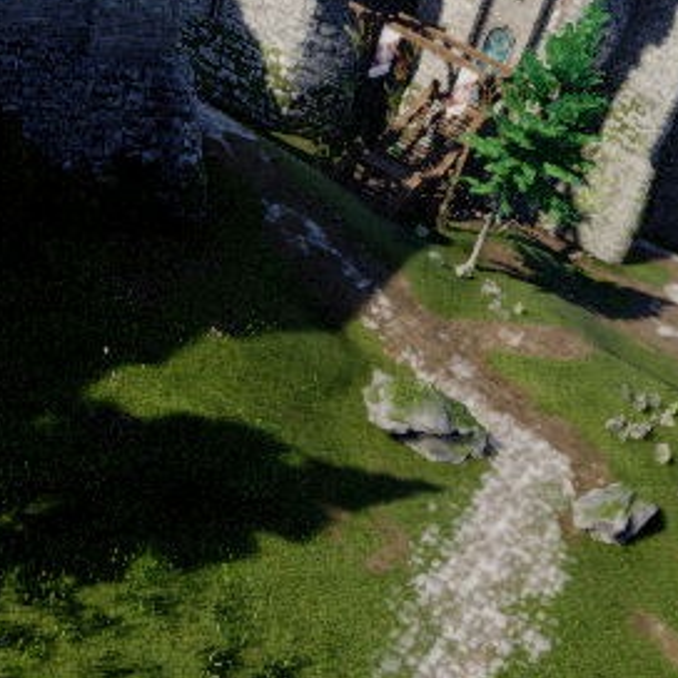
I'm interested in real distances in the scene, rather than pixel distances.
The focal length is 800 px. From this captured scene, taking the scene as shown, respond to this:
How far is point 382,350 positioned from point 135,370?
9.44m

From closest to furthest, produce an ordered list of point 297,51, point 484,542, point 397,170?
point 484,542 → point 397,170 → point 297,51

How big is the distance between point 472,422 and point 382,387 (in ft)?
9.78

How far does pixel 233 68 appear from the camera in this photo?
46.9 metres

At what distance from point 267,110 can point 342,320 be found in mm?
22658

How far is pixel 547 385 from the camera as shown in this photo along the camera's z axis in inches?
1124

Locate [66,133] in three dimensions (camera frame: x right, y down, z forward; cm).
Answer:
(-628, -468, 2233)

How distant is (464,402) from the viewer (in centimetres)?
2587

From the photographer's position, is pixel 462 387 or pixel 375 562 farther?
pixel 462 387

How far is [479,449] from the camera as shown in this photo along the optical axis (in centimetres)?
2315

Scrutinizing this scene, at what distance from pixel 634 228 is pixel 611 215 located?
1.50m

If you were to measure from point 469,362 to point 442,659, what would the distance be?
14320mm

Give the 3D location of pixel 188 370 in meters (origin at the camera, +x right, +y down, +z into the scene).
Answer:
(-3.41, 0.92, 20.27)

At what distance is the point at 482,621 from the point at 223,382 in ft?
28.7

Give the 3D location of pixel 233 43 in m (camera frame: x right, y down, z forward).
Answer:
(-4.81, -14.65, 46.52)

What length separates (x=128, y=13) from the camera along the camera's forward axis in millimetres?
23018

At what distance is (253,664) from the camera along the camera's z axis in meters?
14.2

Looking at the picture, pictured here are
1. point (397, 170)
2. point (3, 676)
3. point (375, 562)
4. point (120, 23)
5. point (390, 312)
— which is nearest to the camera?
point (3, 676)

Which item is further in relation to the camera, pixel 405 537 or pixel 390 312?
pixel 390 312

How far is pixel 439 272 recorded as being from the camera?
3318 cm

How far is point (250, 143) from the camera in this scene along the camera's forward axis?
32.9 meters

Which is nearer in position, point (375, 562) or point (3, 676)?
point (3, 676)

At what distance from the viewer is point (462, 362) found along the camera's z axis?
2818 cm
